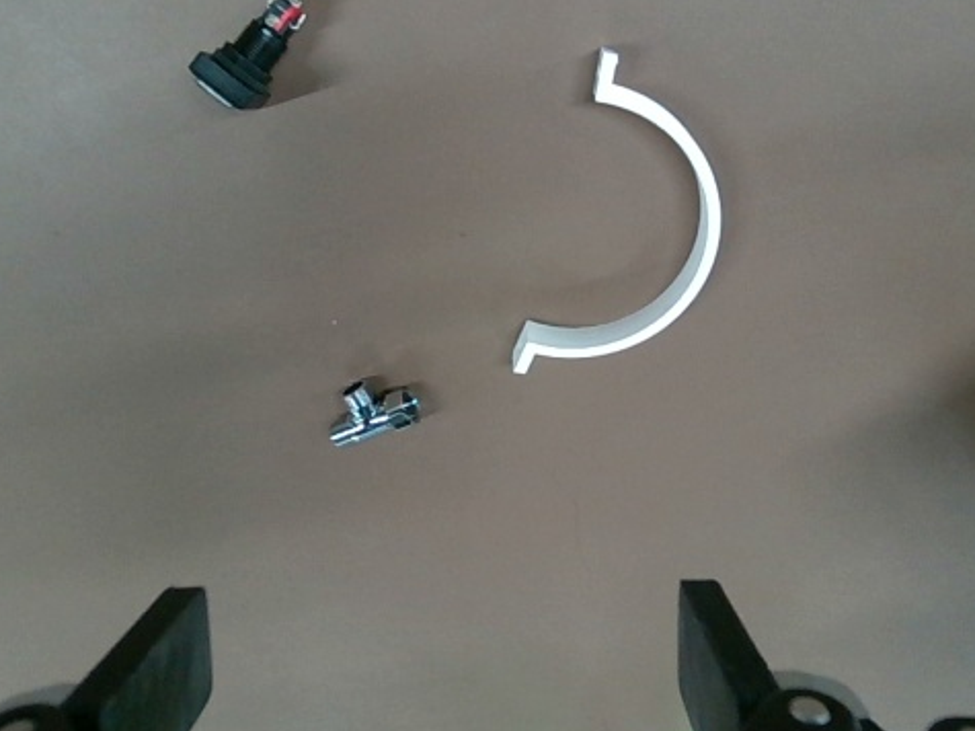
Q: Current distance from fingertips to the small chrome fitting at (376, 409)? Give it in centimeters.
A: Close to 35.0cm.
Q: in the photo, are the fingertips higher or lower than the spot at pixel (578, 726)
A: The fingertips are higher in the photo.
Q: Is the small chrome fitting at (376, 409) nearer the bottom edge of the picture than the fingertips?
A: No.
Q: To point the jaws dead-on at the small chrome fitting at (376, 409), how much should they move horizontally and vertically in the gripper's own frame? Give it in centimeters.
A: It's 6.8cm to the left and 3.7cm down.
